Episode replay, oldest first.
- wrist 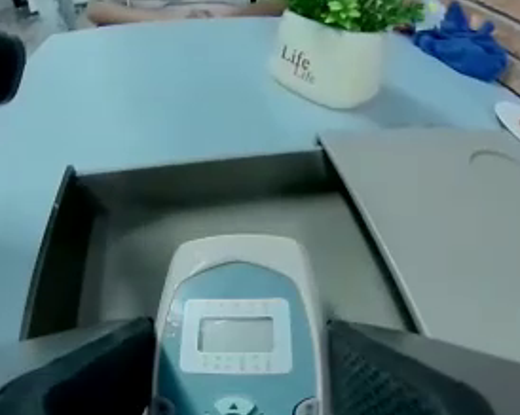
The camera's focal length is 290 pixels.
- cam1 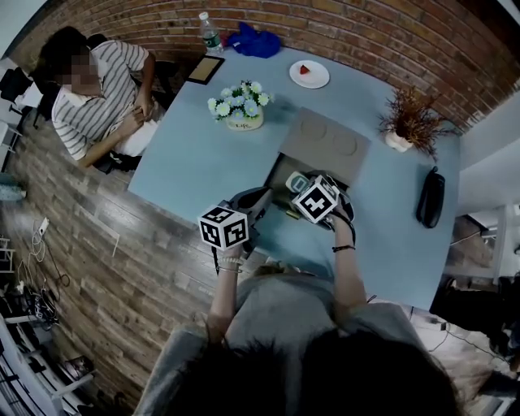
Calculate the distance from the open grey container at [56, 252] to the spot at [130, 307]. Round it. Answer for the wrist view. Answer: 4 centimetres
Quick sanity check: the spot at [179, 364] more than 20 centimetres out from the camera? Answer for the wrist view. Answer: nope
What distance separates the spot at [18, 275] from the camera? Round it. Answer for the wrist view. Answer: 13 centimetres
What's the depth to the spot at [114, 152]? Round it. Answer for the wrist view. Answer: 21 centimetres
